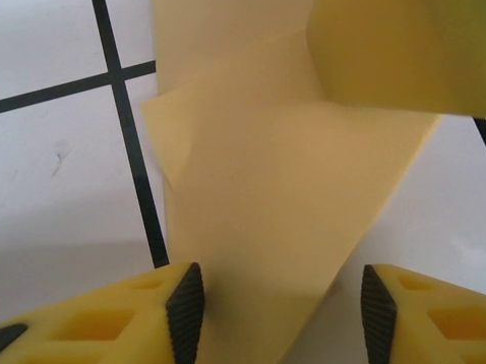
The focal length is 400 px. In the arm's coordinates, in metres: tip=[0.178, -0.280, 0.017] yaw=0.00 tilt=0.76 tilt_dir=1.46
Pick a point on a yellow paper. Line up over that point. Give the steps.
Yellow paper: pixel (282, 174)
Going straight down, the gripper lands at: (278, 279)
Error right in the picture ≈ 0.001 m
Error up in the picture ≈ 0.028 m
Picture right, in the arm's axes = (cos(yaw), sin(yaw)) = (cos(0.00), sin(0.00)) = (1.000, 0.000)
Picture up, in the arm's axes = (-sin(yaw), cos(yaw)) = (0.000, 1.000)
Move = error right × picture right + error up × picture up = 0.001 × (1.000, 0.000) + 0.028 × (0.000, 1.000) = (0.001, 0.028) m
Goal = tip + move = (0.178, -0.280) + (0.001, 0.028) = (0.179, -0.252) m
Length of the move = √(0.001² + 0.028²) = 0.028 m
Lined up to begin with (within 0.02 m)? 0.028 ≥ 0.02, so no
